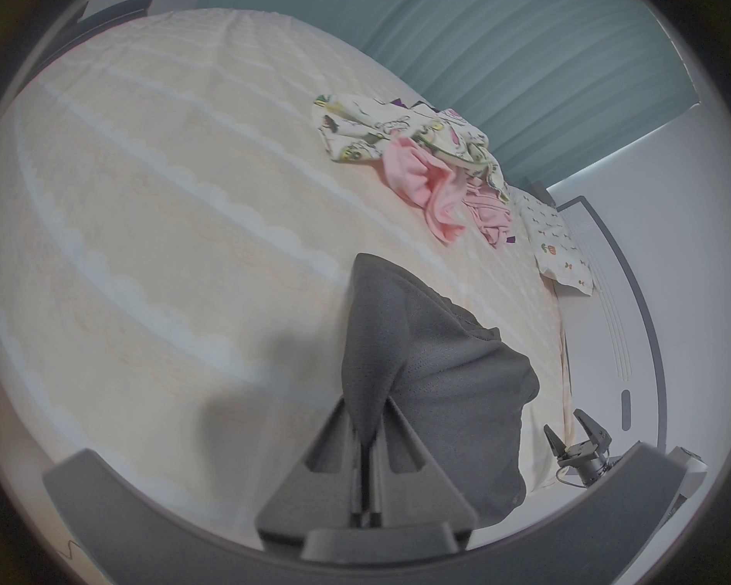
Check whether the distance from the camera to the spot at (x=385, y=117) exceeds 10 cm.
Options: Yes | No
Yes
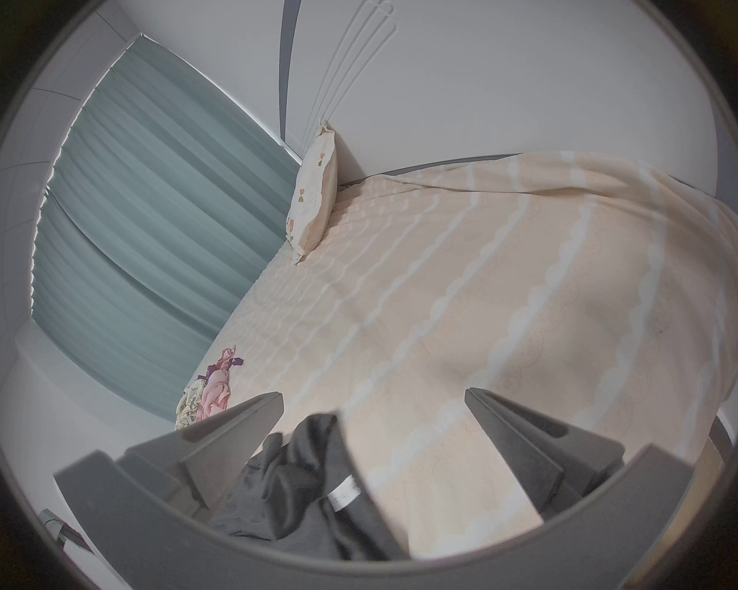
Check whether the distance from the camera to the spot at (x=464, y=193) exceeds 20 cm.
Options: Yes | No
Yes
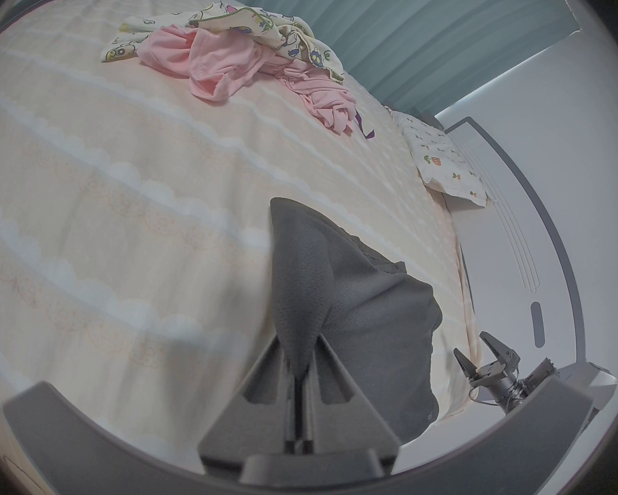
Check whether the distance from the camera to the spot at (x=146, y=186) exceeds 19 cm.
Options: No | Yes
No
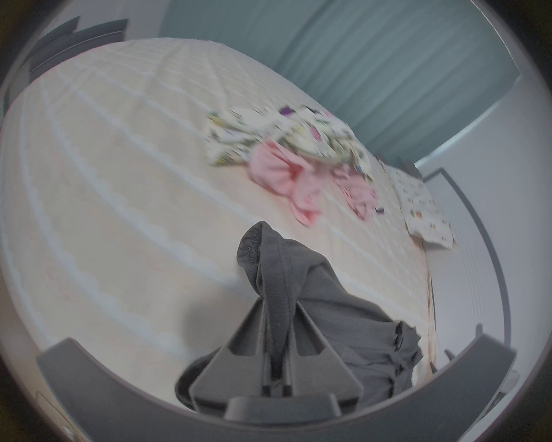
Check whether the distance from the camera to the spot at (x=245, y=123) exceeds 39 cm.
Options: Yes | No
No
